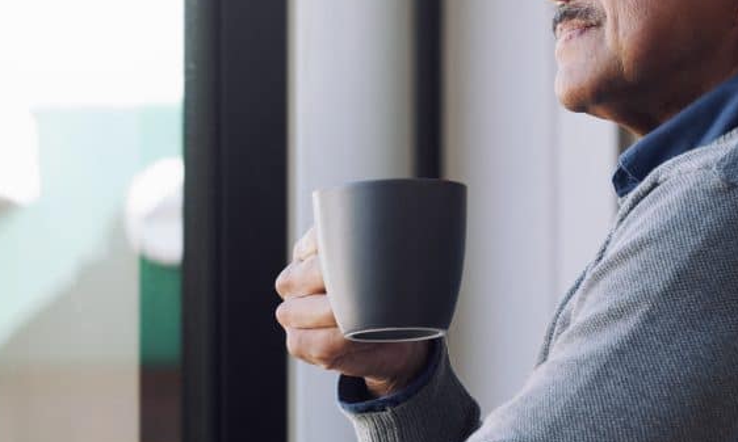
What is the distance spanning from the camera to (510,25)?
2.32 m

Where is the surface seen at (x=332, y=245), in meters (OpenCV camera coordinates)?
(-0.02, 0.01, 0.94)

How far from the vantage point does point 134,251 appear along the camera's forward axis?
4.99 ft

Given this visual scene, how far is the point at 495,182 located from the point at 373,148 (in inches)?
13.5

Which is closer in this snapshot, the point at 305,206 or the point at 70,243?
the point at 70,243

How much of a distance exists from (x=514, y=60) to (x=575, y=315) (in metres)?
1.40

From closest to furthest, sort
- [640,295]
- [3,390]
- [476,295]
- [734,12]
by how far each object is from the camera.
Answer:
[640,295] → [734,12] → [3,390] → [476,295]

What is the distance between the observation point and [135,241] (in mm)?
1523

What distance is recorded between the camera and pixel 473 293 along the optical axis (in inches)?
91.7

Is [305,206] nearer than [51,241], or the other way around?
[51,241]

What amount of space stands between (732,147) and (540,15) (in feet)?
4.64

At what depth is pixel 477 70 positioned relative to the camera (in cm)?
233

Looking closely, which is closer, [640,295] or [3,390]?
[640,295]

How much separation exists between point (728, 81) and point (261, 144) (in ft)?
2.29

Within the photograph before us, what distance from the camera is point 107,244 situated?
1.48m

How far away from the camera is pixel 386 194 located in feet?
3.03

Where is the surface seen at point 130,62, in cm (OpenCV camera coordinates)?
(-20, -13, 152)

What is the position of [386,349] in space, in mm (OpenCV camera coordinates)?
(10, 72, 1005)

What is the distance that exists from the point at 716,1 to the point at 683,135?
89 millimetres

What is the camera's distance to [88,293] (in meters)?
1.44

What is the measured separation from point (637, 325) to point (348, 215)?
164 mm

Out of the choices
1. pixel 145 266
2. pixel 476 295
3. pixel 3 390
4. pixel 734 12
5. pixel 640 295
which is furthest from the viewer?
pixel 476 295

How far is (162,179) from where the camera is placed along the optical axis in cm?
157
